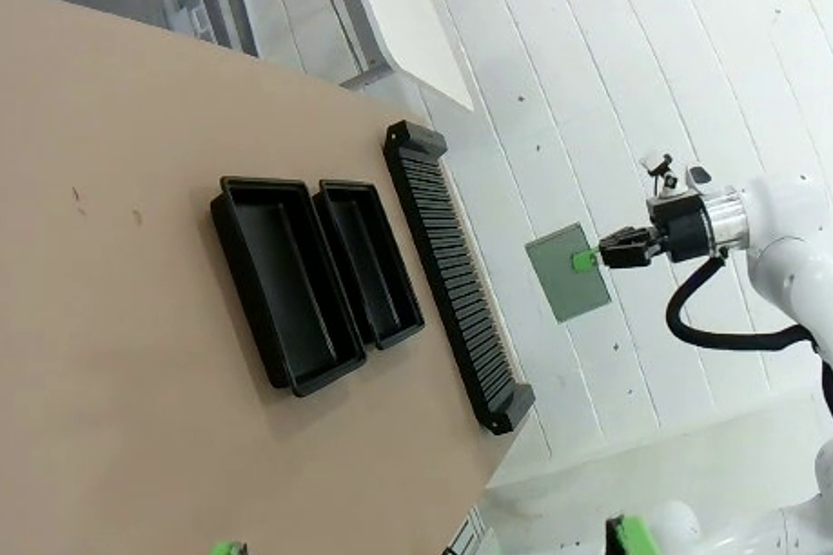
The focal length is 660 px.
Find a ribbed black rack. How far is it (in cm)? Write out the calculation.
Position in the image: (499, 399)
Endpoints: (404, 122), (512, 428)
Size in the image = √((512 − 404)² + (428 − 122)²) = 324 px
Physical size ≈ 47.1 cm
Distance = focal length × physical size / size in the image = 660 × 47.1 / 324 = 95.9 cm
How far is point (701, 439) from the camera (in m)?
1.999
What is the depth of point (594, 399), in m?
2.105
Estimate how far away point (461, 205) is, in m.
2.118
